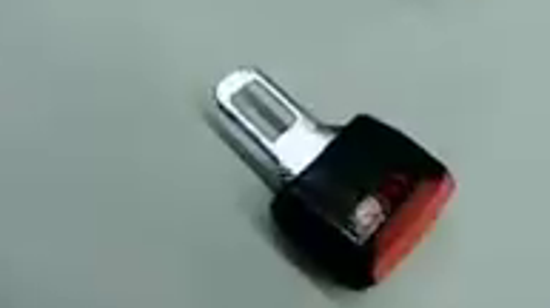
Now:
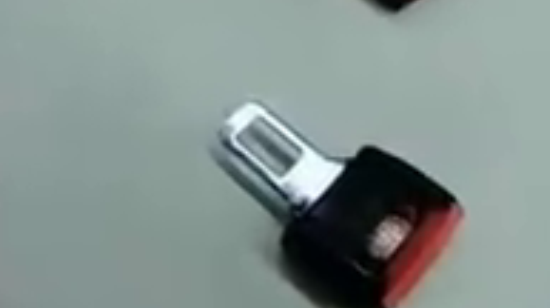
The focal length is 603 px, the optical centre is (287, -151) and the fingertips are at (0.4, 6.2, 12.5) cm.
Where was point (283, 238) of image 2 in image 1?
[273, 205]
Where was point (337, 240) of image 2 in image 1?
[328, 207]
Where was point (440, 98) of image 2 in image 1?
[437, 70]
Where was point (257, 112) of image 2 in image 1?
[252, 76]
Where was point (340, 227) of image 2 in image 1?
[331, 194]
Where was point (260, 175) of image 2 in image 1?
[253, 140]
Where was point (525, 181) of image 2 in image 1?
[521, 154]
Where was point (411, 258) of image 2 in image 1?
[402, 228]
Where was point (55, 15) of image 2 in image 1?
out of view
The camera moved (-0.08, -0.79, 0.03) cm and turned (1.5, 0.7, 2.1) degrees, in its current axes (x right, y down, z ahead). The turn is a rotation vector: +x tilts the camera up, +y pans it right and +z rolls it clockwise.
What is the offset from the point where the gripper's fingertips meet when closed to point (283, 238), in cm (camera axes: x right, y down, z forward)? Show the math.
Same point in image 1: (273, 205)
Lens distortion: too large to triangulate
Depth by eye ≈ 16.7 cm
Right of the camera ≈ -0.1 cm
Down from the camera ≈ 12.6 cm
From the fingertips = (right, down, depth) - fingertips = (-0.1, 12.6, 16.7) - (0.4, 6.2, 12.5) = (-0.5, 6.4, 4.2) cm
If I closed now, would that point be between the fingertips? no
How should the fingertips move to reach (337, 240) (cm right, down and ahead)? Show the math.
Same point in image 1: (328, 207)
Lens distortion: too large to triangulate
Depth by eye ≈ 15.7 cm
Right of the camera ≈ 1.5 cm
Down from the camera ≈ 12.0 cm
From the fingertips = (right, down, depth) - fingertips = (1.5, 12.0, 15.7) - (0.4, 6.2, 12.5) = (1.1, 5.8, 3.2) cm
If I closed now, would that point be between the fingertips? no
